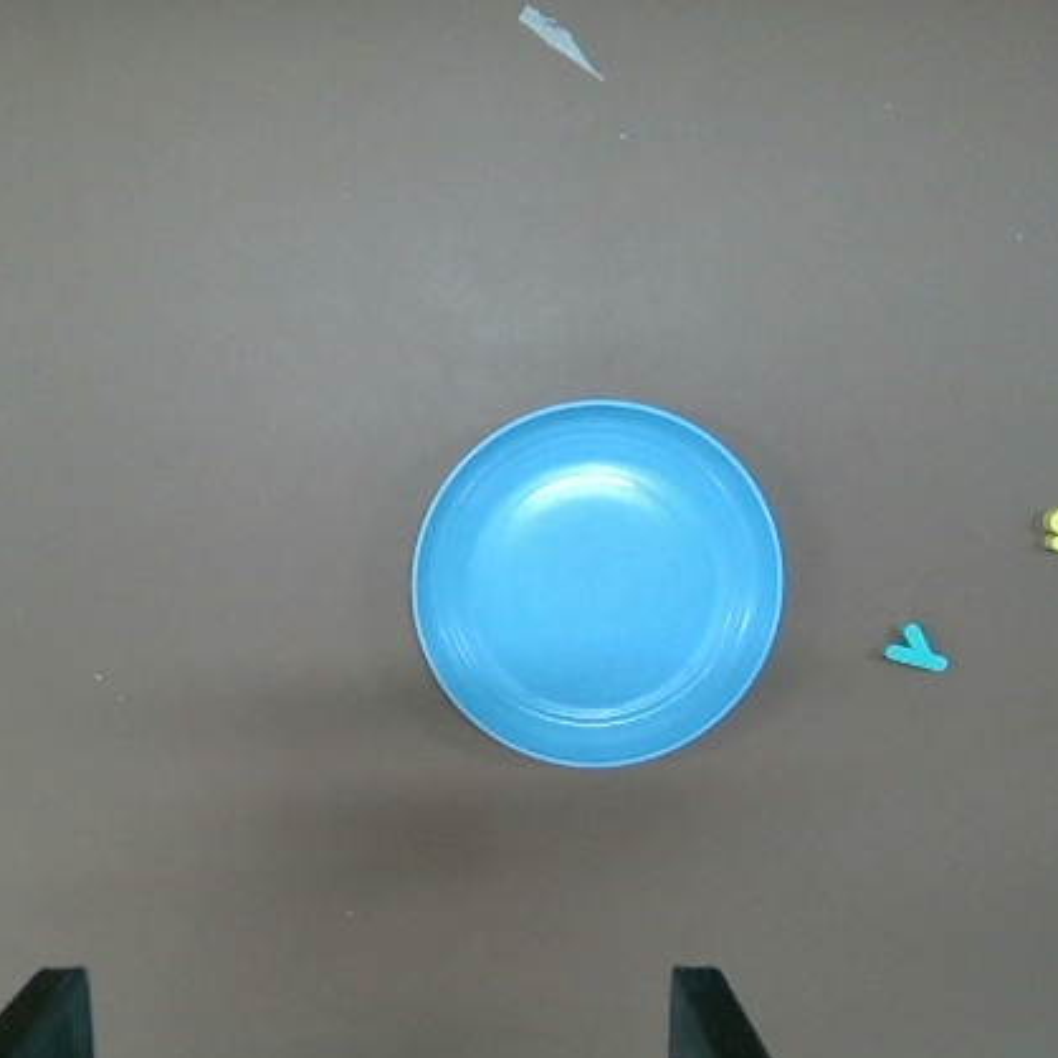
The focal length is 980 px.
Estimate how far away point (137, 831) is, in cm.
58.2
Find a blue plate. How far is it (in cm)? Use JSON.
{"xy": [598, 583], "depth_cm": 54.1}
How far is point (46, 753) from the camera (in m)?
0.576
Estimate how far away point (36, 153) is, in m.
0.524
